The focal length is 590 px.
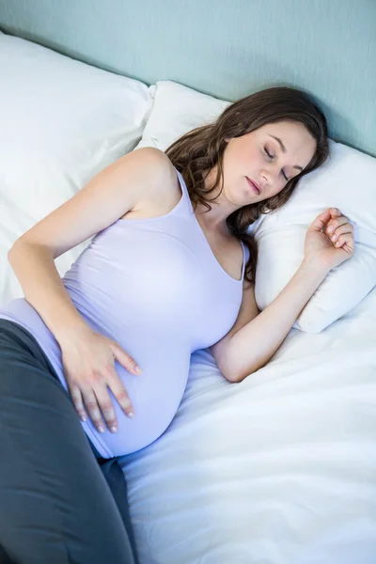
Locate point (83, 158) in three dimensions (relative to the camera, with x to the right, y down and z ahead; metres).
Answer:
(-0.27, -0.32, 1.54)

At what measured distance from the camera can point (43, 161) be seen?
150 cm

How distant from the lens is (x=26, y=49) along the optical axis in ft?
5.75

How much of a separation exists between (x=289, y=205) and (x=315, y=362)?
15.6 inches

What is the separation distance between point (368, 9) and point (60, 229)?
2.63 ft

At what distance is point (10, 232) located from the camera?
1452mm

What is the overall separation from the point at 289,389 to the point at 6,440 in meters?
0.55

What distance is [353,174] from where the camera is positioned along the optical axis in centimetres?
134

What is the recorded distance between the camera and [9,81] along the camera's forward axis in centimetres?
165

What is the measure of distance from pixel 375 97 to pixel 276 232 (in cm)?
37

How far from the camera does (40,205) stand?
148 centimetres

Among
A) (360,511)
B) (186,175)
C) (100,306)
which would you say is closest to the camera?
(360,511)

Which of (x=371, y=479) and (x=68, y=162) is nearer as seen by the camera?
(x=371, y=479)

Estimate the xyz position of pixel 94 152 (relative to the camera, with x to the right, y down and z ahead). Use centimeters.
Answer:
(-25, -34, 157)

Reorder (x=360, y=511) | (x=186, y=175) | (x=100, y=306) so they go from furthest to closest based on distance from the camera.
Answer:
(x=186, y=175), (x=100, y=306), (x=360, y=511)

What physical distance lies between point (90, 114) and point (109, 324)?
710 mm

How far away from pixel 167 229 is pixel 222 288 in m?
0.17

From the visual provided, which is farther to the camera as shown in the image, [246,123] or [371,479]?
[246,123]

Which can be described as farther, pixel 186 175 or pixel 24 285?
pixel 186 175

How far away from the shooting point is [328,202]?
52.8 inches

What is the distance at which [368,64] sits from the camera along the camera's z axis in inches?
51.4

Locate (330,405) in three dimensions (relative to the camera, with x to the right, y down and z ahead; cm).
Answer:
(27, 23, 112)

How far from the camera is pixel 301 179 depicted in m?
1.40
